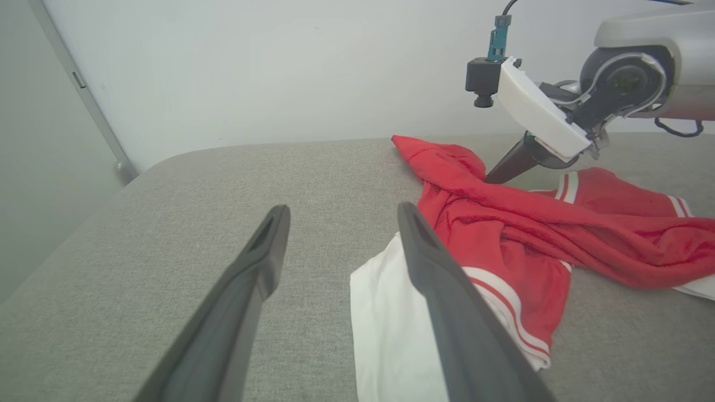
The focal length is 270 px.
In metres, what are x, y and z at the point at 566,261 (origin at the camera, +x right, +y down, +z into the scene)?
(0.178, 0.058, 0.225)

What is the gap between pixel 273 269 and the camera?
85 mm

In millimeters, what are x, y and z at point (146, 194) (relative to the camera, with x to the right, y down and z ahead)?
(-290, 2, 370)

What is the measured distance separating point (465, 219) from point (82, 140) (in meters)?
0.810

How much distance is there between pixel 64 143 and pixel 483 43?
35.33 inches

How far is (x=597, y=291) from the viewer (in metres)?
0.214

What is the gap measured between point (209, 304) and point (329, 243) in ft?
0.657

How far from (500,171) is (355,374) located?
238 millimetres

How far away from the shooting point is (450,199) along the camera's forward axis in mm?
276

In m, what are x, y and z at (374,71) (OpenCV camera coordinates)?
(0.038, -0.258, 0.576)

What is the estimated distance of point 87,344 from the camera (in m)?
0.203

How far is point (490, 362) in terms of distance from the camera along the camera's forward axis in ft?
0.174

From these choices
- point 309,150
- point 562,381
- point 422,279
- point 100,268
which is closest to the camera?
point 422,279

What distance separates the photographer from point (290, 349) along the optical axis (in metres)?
0.195

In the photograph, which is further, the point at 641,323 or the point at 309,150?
the point at 309,150

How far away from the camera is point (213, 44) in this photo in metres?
0.549

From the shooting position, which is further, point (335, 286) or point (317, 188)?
point (317, 188)

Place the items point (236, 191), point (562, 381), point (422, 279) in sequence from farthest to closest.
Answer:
point (236, 191)
point (562, 381)
point (422, 279)

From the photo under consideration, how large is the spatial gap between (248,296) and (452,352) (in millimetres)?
52

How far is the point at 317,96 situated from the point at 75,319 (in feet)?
1.742

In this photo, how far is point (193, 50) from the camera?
21.87 inches

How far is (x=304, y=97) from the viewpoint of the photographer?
2.009ft

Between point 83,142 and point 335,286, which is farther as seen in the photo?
point 83,142
